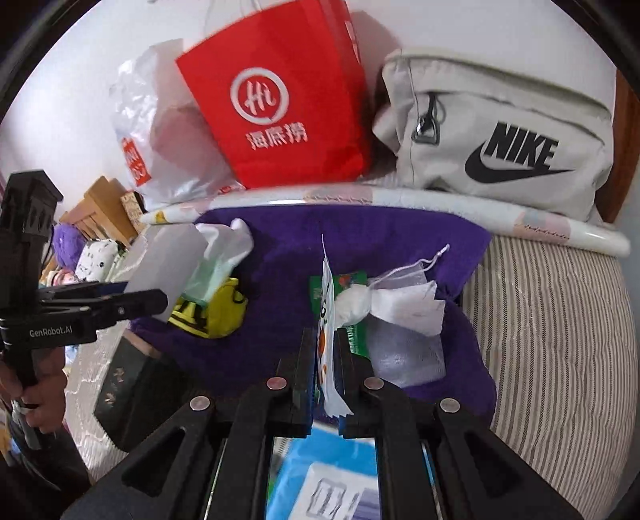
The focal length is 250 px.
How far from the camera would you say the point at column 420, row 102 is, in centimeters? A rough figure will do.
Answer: Roughly 21 centimeters from the viewpoint.
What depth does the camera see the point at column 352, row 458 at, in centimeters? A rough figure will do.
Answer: That's 11 centimeters.
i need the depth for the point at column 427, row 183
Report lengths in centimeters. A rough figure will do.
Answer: Maybe 25 centimeters.
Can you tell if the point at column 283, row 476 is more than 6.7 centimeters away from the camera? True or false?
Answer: True
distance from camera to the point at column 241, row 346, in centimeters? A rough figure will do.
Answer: Close to 22 centimeters.
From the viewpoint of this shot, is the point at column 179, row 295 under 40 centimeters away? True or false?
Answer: True
